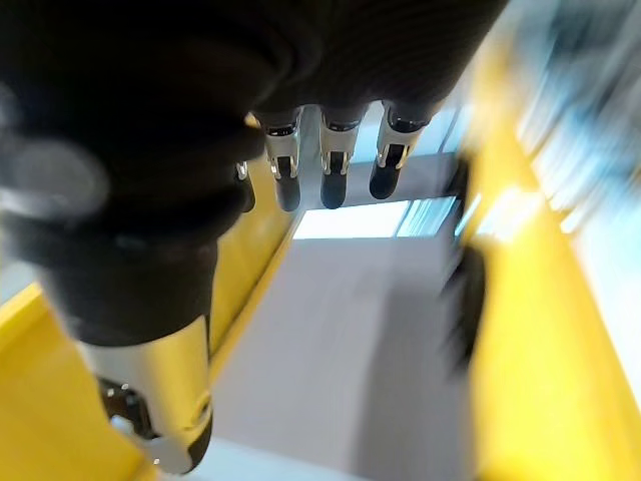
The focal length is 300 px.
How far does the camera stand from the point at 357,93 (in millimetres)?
75

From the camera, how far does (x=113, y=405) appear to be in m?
0.091

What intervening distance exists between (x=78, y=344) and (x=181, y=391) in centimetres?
3.1

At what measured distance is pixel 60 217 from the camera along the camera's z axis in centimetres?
5.7

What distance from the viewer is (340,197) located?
0.511 ft

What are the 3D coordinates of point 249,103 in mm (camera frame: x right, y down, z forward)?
(-13, -30, 61)

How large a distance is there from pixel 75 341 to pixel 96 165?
1.95 inches

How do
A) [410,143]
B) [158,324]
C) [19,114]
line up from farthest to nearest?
[410,143], [158,324], [19,114]

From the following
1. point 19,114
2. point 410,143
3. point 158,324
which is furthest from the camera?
point 410,143

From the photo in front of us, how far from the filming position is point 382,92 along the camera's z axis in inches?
3.03

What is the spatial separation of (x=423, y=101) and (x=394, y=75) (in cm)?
1.4

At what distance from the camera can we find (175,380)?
0.287ft

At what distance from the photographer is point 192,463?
11.7cm

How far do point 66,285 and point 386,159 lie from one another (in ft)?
0.407

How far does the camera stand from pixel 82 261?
0.059 metres

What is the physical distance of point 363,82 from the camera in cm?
7.2

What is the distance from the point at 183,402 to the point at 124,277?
5.2 cm

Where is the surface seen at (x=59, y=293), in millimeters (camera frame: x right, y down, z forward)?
(-54, 9, 64)

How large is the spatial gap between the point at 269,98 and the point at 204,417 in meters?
0.105

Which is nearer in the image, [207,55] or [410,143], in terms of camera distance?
[207,55]

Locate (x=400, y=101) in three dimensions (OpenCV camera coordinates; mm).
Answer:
(23, -40, 81)

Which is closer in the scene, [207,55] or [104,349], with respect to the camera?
[207,55]

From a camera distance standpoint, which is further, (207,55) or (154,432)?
(154,432)
